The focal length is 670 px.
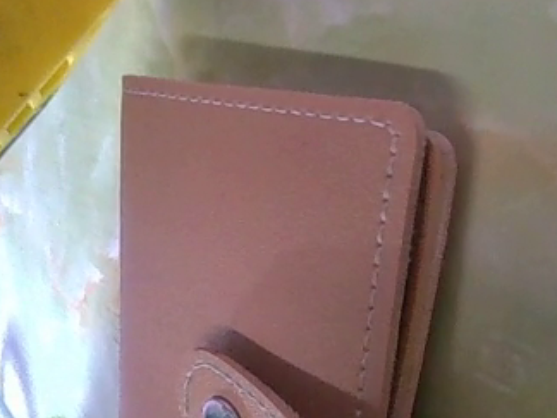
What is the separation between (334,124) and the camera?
0.088 meters

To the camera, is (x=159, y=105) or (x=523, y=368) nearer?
(x=523, y=368)

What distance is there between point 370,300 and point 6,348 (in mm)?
234

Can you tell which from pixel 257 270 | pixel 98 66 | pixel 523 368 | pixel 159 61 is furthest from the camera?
pixel 98 66

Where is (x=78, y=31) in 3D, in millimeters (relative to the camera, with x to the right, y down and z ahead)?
(-40, -35, 142)

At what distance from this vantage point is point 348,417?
0.091 metres

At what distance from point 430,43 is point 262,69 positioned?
40mm

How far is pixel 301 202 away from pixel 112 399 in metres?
0.125

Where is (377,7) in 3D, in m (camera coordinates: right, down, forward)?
(0.015, -0.030, 0.100)

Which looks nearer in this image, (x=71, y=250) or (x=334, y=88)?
(x=334, y=88)

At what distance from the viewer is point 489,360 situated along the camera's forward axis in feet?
0.286

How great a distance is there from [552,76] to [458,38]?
0.016 metres

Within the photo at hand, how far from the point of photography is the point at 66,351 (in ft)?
0.735

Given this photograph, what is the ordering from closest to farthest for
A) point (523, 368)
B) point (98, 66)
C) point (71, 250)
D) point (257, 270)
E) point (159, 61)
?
point (523, 368) < point (257, 270) < point (159, 61) < point (98, 66) < point (71, 250)

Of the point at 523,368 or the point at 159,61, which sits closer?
the point at 523,368

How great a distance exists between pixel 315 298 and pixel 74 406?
156 millimetres

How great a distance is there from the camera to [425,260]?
0.086m

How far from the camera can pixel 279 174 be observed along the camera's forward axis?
9.7cm

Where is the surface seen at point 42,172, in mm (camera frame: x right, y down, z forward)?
(-76, -11, 228)

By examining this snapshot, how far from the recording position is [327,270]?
0.302 feet

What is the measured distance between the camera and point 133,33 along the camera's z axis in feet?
0.545

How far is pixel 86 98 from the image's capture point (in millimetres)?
192
